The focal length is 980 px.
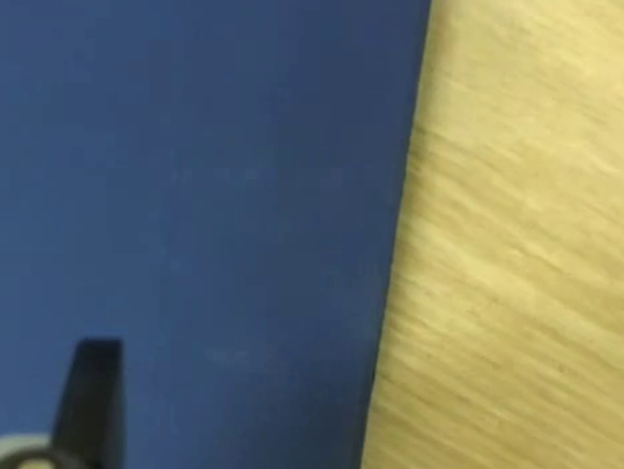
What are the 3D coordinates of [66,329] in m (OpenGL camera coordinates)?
(-0.064, -0.025, -0.250)

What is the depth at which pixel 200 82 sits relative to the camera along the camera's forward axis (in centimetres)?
24.2

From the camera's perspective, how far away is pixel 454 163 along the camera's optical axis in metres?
0.253

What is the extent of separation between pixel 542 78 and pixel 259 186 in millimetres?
74

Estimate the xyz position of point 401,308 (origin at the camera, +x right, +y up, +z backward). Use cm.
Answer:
(2.3, -2.0, -26.7)

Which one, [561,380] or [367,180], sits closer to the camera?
[367,180]

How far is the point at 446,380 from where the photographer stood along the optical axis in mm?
271

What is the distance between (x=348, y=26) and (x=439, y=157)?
0.040m

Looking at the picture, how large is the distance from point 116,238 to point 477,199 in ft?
0.302

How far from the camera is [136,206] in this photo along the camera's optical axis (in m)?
0.246

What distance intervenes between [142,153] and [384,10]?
0.068 m

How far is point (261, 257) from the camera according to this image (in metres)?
0.248

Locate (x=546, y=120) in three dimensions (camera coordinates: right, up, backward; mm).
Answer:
(57, 28, -252)

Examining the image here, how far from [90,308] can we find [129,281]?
13 millimetres

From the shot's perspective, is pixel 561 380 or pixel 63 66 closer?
pixel 63 66

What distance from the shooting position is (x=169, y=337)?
0.823ft

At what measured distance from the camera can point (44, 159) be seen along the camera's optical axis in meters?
0.244

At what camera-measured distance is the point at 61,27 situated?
0.784 ft

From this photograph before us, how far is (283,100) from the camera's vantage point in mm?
242

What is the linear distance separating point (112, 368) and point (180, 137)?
0.111m
